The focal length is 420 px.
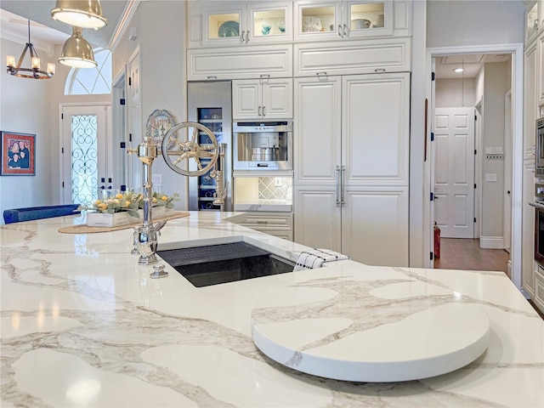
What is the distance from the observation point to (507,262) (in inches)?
213

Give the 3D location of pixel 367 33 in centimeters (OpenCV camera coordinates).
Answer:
(88, -156, 386)

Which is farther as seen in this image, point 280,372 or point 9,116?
point 9,116

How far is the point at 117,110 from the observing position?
18.8 feet

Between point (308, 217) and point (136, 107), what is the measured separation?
234 centimetres

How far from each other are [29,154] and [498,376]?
773 centimetres

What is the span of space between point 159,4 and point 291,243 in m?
3.45

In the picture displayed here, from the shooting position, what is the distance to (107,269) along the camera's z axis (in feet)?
4.47

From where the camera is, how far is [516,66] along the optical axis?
13.1 ft

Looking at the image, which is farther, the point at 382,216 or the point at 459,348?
the point at 382,216

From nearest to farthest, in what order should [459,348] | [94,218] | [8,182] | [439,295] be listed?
[459,348]
[439,295]
[94,218]
[8,182]

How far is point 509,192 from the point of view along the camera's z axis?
5.96 meters

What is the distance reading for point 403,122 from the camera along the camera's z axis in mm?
3846

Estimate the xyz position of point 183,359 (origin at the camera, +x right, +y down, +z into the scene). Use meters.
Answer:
(-0.15, 0.26, 0.70)

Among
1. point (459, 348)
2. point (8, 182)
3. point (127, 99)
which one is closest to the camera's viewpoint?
point (459, 348)

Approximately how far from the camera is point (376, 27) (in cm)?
388

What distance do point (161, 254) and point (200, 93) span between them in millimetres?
2761

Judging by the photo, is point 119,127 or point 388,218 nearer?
point 388,218

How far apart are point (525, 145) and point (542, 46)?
0.94m

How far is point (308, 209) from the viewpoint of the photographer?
4.06 meters

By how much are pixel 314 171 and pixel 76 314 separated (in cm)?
326

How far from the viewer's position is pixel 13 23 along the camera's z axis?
630 centimetres

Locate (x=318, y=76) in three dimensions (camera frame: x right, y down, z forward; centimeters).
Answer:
(44, -120, 396)
